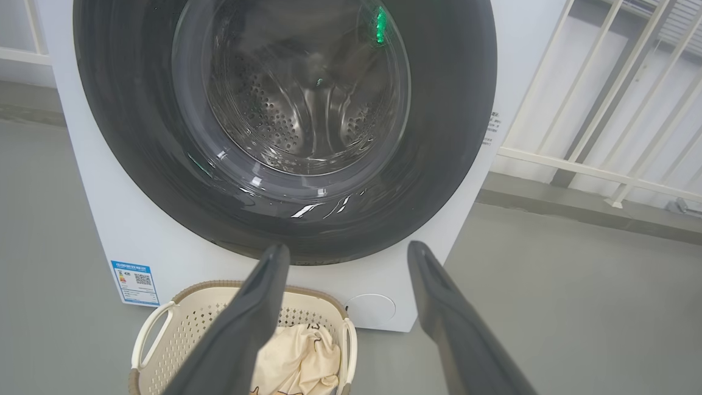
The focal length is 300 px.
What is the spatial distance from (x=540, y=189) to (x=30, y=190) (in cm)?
184.1

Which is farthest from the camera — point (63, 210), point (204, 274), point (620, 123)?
point (620, 123)

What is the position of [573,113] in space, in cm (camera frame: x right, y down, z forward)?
(95.1, -36.0, 125.1)

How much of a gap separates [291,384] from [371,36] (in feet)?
1.569

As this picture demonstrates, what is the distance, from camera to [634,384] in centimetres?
62.4

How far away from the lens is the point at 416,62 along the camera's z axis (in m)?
0.332

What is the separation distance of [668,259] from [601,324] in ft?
2.348

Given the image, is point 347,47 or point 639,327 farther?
point 639,327

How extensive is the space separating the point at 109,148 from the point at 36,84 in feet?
3.820

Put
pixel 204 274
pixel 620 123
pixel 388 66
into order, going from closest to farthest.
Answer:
pixel 388 66, pixel 204 274, pixel 620 123

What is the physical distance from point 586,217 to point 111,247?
1629 mm

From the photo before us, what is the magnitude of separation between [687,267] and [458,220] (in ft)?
4.425

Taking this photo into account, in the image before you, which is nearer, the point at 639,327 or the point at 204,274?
the point at 204,274

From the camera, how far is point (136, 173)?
0.379 meters

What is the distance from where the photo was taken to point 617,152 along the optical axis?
123.3cm

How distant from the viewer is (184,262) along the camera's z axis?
507mm

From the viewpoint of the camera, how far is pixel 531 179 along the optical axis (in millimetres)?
1436

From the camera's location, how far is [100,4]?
28.6cm

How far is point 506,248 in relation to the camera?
99.8 centimetres

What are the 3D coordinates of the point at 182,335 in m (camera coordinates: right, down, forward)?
(-0.272, 0.223, 0.483)

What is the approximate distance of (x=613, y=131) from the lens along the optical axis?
123.0 centimetres

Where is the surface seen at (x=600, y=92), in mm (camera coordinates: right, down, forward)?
(1034, -437, 1197)

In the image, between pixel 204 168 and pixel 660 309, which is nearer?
pixel 204 168
